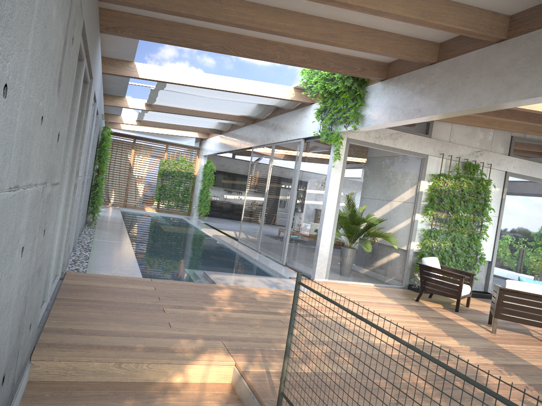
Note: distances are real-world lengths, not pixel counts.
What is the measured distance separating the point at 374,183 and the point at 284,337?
15.8ft

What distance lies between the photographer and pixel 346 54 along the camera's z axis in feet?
22.7

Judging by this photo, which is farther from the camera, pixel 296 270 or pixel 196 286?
pixel 296 270

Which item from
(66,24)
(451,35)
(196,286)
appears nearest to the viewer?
(66,24)

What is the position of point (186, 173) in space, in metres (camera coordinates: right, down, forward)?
(-3.76, -1.33, 20.90)

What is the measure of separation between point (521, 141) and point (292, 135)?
487 centimetres

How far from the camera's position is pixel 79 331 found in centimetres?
396

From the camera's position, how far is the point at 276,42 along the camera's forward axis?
6.57 m

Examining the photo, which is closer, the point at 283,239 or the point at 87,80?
the point at 87,80

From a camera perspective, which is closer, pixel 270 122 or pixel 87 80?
pixel 87 80

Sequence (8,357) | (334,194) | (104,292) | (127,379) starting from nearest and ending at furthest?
(8,357)
(127,379)
(104,292)
(334,194)

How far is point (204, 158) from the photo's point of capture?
2036cm

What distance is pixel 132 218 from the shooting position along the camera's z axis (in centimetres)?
1643

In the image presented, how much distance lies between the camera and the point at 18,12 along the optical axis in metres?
1.45

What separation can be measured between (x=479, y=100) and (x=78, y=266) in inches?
220

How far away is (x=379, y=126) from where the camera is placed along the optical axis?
7.28m

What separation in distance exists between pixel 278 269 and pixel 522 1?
6.21 metres

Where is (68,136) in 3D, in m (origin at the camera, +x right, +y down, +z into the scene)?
(-1.95, -0.65, 4.53)

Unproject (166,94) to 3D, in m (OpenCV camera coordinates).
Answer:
(-2.49, -2.60, 11.26)

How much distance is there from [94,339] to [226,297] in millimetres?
2396

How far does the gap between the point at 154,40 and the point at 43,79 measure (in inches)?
171

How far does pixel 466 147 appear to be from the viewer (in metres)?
9.41

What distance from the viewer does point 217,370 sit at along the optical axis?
12.3 feet
